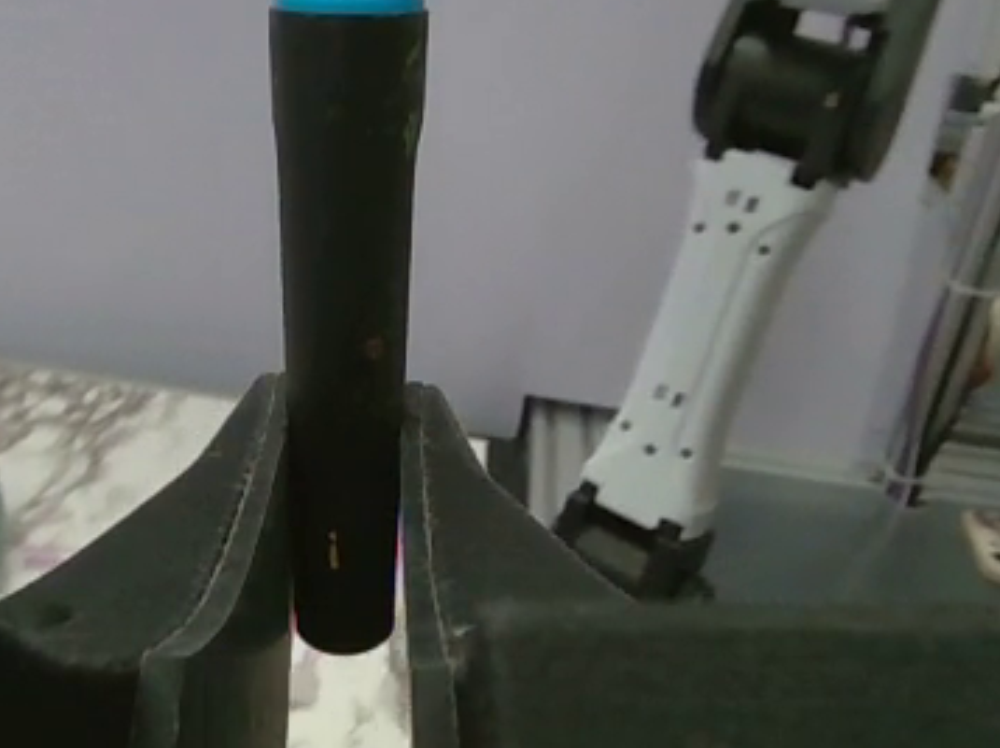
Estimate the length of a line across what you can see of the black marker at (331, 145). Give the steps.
True size: about 1.4 cm
Edge pixels: (275, 144), (415, 148)
Size in the image = sqrt((415 - 275)^2 + (148 - 144)^2) = 140 px
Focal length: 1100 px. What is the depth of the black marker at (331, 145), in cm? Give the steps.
Depth = focal length * true size / size in the image = 1100 * 1.4 / 140 = 11.0 cm
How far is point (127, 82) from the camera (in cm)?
84.6
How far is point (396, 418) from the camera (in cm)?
12.3
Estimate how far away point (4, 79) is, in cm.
85.6
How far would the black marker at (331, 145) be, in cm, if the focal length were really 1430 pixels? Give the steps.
Depth = focal length * true size / size in the image = 1430 * 1.4 / 140 = 14.3 cm
